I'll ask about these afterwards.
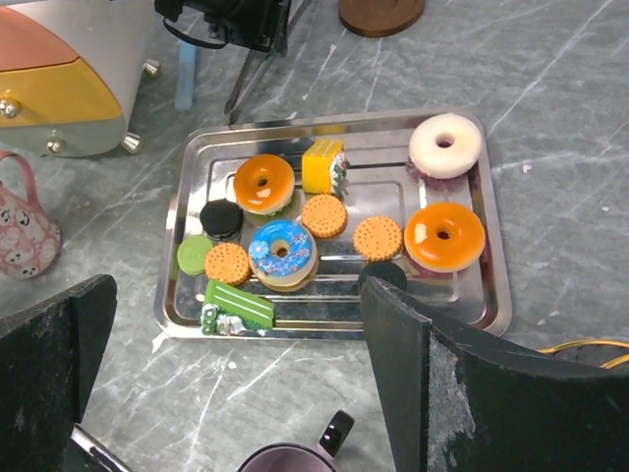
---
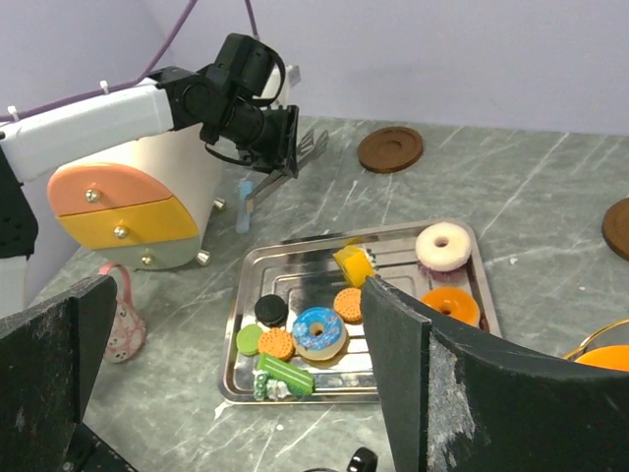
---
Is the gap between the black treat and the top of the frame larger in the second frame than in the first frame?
yes
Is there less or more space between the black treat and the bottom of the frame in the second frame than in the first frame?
less
